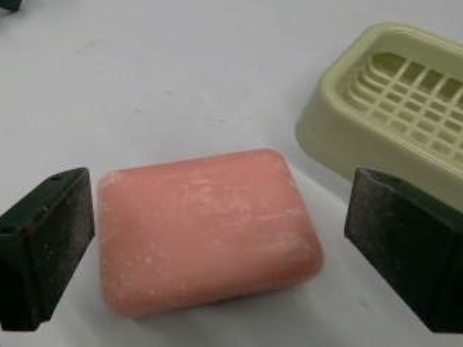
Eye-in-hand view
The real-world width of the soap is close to 0.05m.
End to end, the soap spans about 0.07m.
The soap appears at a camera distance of 0.11m.
